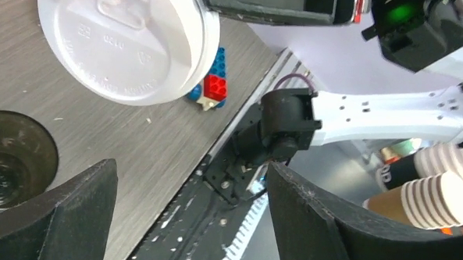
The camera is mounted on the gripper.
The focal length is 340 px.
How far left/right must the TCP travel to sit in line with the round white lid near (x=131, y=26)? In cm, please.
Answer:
Left 2.6 cm
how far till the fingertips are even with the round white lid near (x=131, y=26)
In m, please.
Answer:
Approx. 0.048 m
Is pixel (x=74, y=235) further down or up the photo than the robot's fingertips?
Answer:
Down
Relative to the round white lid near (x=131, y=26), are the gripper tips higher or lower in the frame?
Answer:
Lower
